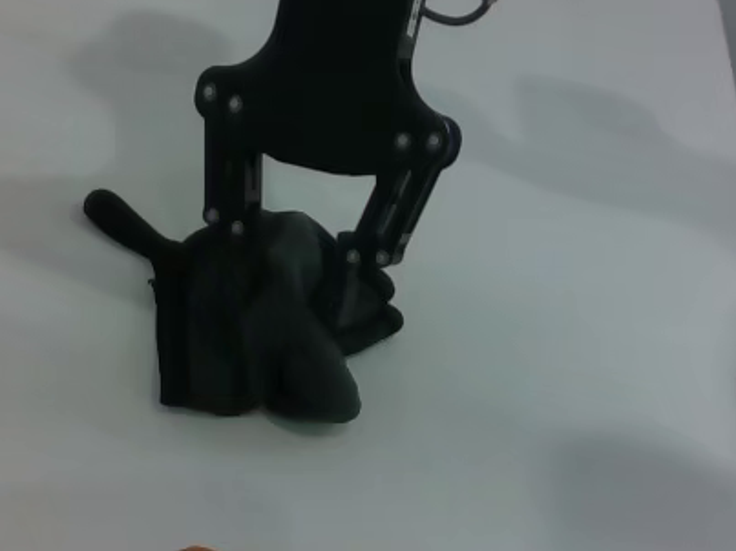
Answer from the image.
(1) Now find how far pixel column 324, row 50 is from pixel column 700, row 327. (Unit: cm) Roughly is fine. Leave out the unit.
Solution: 23
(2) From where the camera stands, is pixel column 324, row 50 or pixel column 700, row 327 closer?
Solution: pixel column 324, row 50
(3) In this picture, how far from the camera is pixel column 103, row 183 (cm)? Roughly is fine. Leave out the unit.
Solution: 48
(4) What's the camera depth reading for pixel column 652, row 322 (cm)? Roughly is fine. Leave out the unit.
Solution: 49
